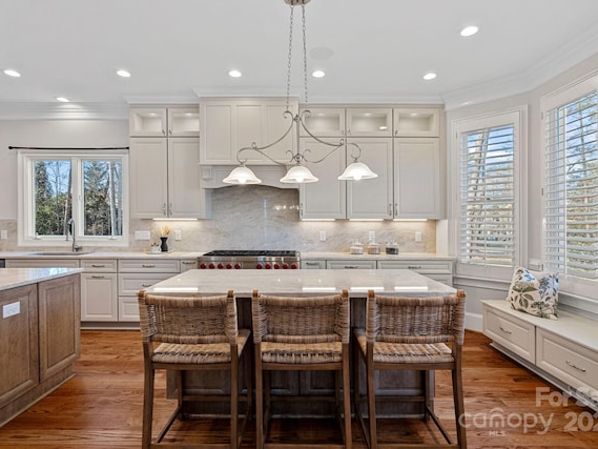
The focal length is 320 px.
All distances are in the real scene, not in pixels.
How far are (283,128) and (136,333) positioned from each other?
2963 mm

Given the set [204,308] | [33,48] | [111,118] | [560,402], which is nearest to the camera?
[204,308]

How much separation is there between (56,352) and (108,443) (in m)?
0.99

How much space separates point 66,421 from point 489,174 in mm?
4339

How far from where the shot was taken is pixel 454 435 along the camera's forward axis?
1.93 m

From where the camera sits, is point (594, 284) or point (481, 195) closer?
point (594, 284)

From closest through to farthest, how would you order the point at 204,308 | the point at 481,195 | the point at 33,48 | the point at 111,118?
the point at 204,308 < the point at 33,48 < the point at 481,195 < the point at 111,118

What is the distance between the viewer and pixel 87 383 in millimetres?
2631

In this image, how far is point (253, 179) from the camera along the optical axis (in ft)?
7.94

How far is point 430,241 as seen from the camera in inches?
166

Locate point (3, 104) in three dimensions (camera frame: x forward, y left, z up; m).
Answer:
(4.31, 3.90, 1.58)

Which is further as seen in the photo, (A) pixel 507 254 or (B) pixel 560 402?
(A) pixel 507 254

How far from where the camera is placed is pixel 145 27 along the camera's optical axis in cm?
257

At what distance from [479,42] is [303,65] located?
1.60 meters

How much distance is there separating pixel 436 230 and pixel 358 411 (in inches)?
114

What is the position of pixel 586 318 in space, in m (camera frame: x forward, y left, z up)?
(2.58, -2.40, -0.78)

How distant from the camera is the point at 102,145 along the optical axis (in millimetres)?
4400

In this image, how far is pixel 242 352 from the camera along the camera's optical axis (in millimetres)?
1896

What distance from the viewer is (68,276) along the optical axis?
262cm

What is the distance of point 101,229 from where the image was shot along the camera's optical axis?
14.7 feet

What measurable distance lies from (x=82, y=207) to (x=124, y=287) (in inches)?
58.6

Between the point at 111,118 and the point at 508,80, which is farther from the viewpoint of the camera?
the point at 111,118

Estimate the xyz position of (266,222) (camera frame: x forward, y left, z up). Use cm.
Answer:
(433, 44, 3)
